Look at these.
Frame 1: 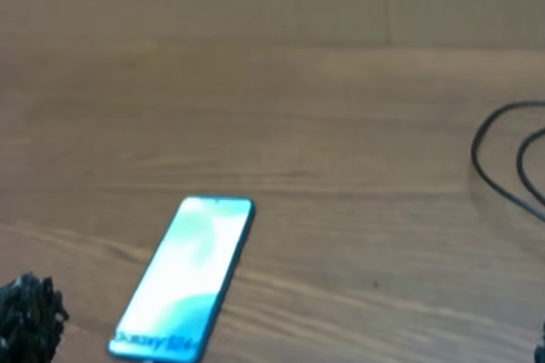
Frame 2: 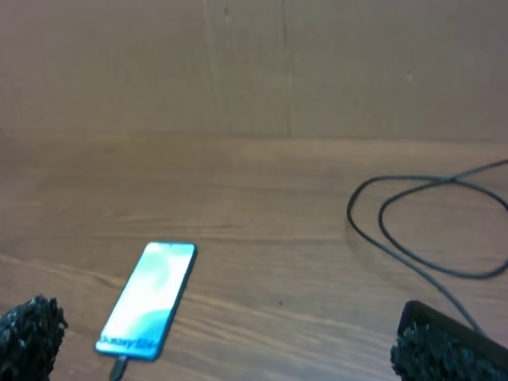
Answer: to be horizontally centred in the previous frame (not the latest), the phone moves right.
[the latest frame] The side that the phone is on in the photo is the left.
